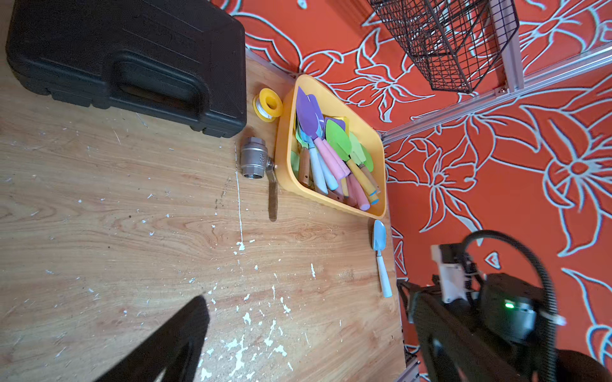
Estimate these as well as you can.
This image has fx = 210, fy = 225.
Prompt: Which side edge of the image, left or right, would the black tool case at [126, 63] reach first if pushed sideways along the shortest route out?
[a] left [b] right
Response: a

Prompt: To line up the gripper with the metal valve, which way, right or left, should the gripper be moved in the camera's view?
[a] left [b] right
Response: a

